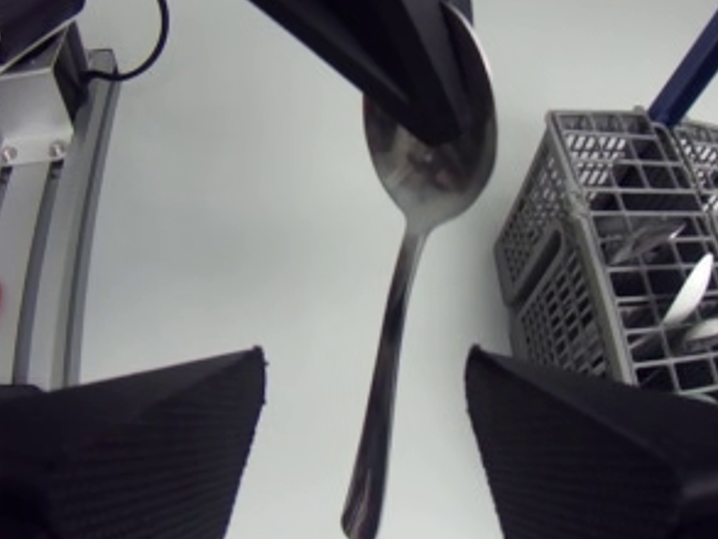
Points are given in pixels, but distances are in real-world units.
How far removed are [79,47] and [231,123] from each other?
0.13 metres

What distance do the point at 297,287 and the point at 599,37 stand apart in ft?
1.38

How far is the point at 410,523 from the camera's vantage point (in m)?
0.27

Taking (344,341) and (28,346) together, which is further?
(344,341)

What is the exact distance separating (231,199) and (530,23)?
0.36 meters

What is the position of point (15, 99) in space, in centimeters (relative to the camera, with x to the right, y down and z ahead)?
(-22.2, -10.4, 29.8)

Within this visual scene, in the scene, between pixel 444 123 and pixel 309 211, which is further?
pixel 309 211

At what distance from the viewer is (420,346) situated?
32.1cm

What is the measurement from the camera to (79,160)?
0.33 m

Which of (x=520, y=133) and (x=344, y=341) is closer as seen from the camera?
(x=344, y=341)

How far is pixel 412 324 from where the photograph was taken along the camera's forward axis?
328 millimetres

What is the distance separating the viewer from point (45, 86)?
0.977ft

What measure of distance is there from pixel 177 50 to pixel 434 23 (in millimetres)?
422

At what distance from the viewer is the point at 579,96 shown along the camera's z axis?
45.3 centimetres

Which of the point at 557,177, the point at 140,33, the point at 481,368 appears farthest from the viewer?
the point at 140,33

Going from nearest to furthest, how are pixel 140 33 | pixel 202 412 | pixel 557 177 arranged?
pixel 202 412, pixel 557 177, pixel 140 33

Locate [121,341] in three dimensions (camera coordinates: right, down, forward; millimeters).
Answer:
(-140, 45, 306)

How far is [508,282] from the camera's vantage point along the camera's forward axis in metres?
0.33

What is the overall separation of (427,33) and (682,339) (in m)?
0.17

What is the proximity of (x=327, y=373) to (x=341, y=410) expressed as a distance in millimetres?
23

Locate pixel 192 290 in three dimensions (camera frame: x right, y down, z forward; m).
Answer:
(-0.101, 0.014, 0.328)

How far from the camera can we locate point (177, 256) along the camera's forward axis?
339 mm

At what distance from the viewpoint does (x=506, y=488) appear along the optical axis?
0.09 m
